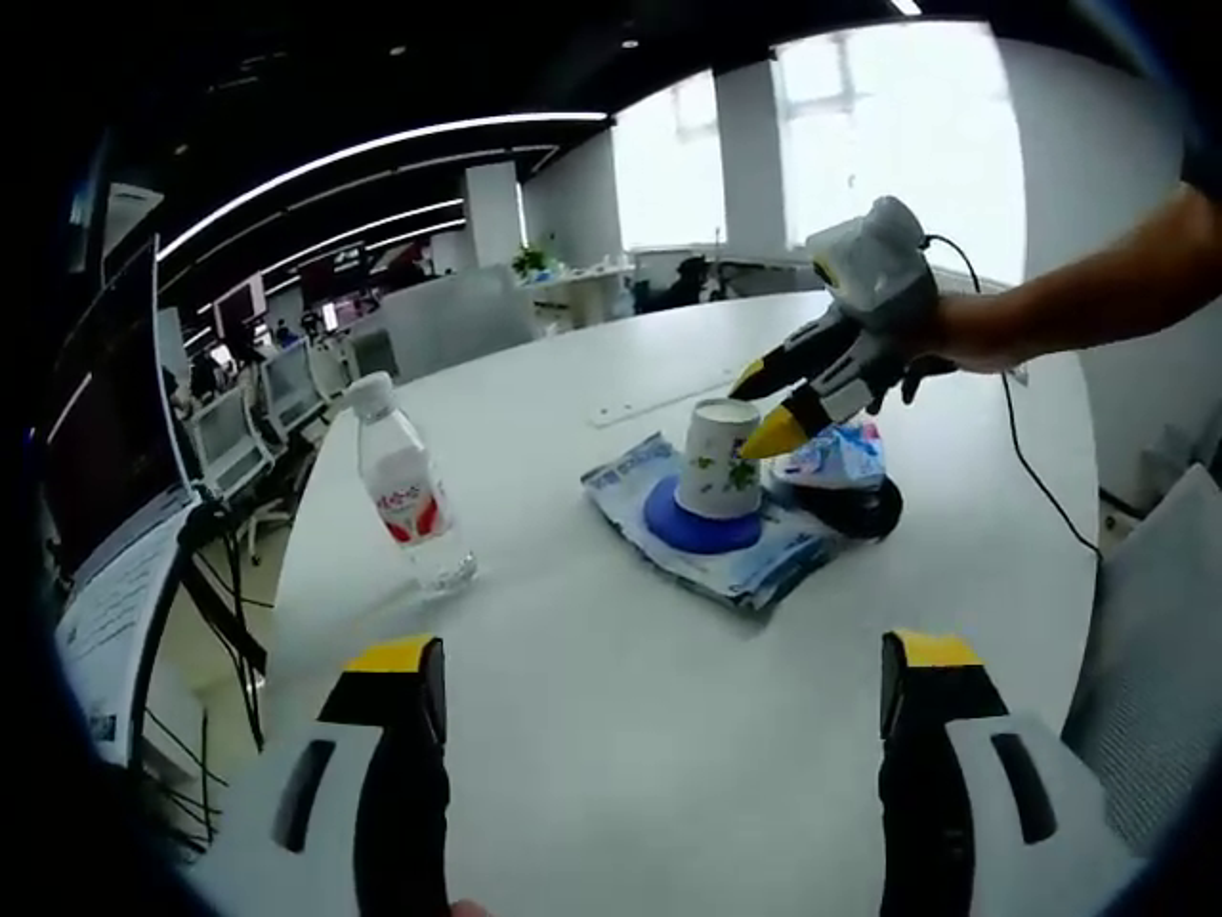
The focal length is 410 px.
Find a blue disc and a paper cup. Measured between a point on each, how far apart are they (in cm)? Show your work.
Blue disc: pixel (690, 533), depth ≈ 31.2 cm
Paper cup: pixel (718, 482), depth ≈ 30.1 cm
Offset in the image plane ≈ 4.5 cm
Depth offset = 31.2 − 30.1 = 1.1 cm
Total distance = √(offset in the image plane² + depth offset²) = √(4.5² + 1.1²) = 4.6 cm
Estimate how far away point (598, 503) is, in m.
0.360
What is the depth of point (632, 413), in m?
0.542
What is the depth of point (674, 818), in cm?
14.5
